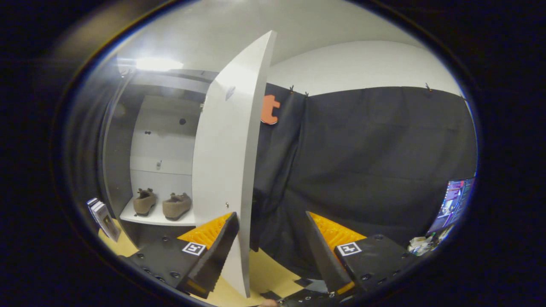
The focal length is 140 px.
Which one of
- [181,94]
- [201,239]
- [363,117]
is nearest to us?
[201,239]

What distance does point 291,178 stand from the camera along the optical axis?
109.6 cm

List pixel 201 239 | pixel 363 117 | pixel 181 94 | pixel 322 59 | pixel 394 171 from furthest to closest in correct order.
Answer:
pixel 322 59
pixel 363 117
pixel 394 171
pixel 181 94
pixel 201 239

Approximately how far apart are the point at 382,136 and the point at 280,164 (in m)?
0.764

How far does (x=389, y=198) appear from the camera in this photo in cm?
56.0

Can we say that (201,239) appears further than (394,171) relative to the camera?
No

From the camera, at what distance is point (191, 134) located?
0.639 metres

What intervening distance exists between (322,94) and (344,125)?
0.419 m

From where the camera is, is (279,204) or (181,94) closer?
(181,94)

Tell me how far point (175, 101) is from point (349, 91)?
44.69 inches

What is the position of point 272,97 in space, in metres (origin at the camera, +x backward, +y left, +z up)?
(-1.041, 0.027, 0.572)

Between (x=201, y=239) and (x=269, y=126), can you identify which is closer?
(x=201, y=239)

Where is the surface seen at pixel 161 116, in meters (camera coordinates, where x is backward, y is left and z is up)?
(-0.507, 0.593, 0.252)

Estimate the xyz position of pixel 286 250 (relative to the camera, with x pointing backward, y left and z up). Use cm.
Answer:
(-100.5, -8.9, -95.7)

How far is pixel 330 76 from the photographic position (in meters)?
1.104

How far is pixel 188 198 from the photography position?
518 mm

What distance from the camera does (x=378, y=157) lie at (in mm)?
648

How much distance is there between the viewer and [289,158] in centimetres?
111.4

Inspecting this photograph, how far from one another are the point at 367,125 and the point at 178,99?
111.2cm

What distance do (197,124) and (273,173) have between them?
26.42 inches

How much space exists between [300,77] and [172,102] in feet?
4.799

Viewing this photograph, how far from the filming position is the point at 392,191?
0.555 meters

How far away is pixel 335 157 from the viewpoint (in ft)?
2.755
